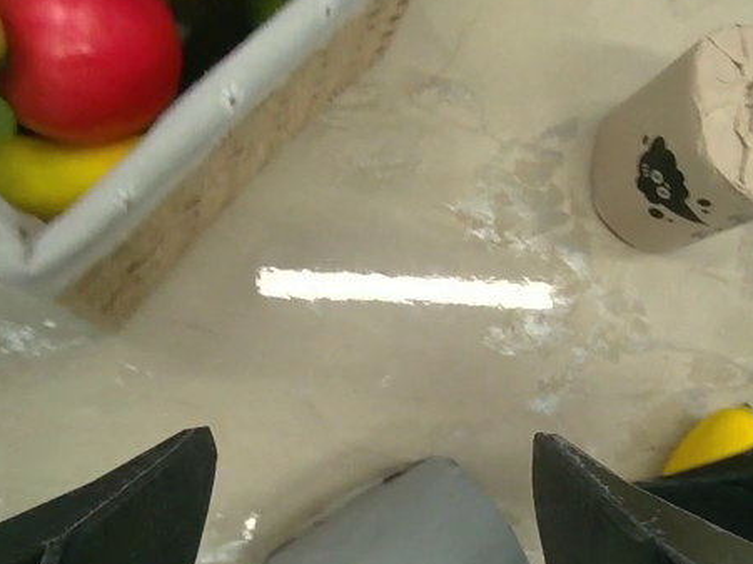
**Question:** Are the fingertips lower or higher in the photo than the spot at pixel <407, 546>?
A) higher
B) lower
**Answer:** A) higher

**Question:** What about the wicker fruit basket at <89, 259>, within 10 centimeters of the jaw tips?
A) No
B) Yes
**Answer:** A) No

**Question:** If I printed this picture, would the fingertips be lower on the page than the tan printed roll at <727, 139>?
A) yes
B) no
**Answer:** A) yes

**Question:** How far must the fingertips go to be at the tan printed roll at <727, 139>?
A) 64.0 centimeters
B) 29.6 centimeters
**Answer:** B) 29.6 centimeters

